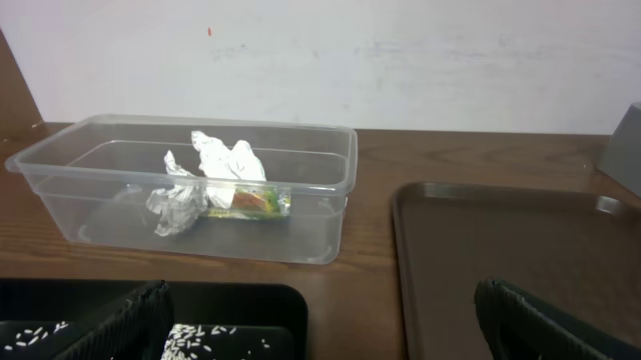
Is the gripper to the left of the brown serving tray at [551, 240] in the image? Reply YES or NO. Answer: YES
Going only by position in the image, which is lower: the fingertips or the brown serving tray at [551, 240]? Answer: the fingertips
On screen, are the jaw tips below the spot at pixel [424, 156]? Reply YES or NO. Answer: YES
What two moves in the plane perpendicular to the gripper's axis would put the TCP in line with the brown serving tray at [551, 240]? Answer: right: 25.5 cm and down: 14.6 cm
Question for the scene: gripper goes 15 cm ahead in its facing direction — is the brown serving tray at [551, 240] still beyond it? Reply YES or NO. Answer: YES
